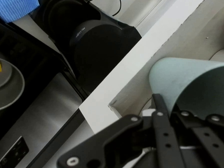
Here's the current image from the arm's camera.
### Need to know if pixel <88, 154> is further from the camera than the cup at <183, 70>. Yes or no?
no

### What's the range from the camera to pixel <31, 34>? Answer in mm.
650 mm

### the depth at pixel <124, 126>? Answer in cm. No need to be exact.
11 cm

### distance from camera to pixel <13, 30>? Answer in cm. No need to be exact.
61 cm

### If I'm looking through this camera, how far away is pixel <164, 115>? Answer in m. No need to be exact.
0.12 m

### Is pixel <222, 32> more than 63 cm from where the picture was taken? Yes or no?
no

